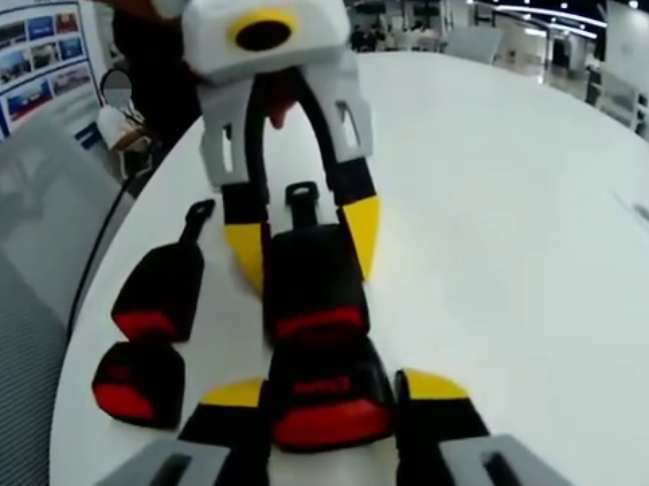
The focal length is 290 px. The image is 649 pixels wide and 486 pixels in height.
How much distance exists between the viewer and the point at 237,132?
0.138 m

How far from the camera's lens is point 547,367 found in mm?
107

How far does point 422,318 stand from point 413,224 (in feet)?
0.267

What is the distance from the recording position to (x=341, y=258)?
14.7cm

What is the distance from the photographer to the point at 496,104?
1.470 feet

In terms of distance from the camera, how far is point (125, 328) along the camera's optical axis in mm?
134

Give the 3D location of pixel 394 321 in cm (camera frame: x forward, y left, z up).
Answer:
(14.8, -3.8, -4.3)

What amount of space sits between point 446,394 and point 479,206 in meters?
0.181

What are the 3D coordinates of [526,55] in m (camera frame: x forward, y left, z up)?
(3.408, -3.752, 3.558)

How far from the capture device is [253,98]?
137mm

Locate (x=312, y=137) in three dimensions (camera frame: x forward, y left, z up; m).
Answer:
(0.359, 0.016, 0.140)

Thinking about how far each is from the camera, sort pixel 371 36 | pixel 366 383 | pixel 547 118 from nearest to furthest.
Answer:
pixel 366 383
pixel 547 118
pixel 371 36

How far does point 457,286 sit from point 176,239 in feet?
0.749

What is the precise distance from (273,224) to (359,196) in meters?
0.094

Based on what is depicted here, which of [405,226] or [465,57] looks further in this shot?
[465,57]

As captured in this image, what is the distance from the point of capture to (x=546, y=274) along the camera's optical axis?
15.1 centimetres

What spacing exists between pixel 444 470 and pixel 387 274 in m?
0.134

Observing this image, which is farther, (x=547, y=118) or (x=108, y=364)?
(x=547, y=118)

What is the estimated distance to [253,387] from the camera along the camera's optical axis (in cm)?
9.2

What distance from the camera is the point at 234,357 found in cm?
14.2

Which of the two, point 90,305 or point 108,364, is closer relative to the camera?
point 108,364

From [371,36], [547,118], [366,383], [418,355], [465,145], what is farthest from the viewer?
[371,36]

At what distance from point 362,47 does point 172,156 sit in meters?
5.406
